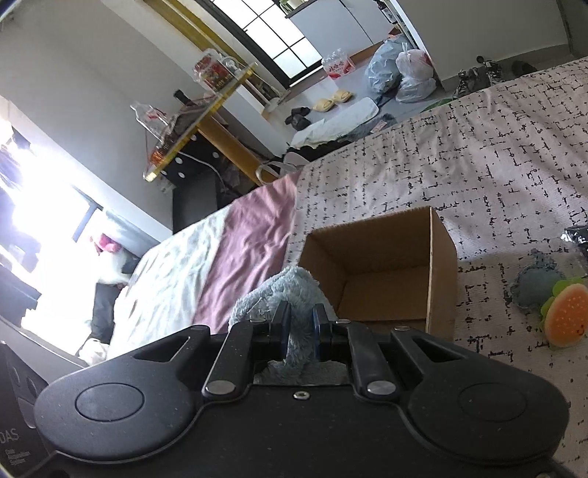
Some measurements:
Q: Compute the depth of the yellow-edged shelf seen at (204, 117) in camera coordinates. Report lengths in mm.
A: 627
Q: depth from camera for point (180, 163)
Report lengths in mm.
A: 1242
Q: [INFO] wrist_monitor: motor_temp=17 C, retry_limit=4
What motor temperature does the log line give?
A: The motor temperature is 17 C.
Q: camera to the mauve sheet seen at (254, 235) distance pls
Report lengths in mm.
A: 602
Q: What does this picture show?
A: A tilted view of a room from behind a black gripper, with an open box and a few other items on a speckled surface.
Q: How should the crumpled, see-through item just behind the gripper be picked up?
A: Pinch it gently so it doesn't tear.
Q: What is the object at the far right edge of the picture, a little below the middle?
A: It is a rounded orange item with a bright green top, like a toy fruit or vegetable.
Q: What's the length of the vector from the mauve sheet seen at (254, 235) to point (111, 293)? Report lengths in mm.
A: 2197
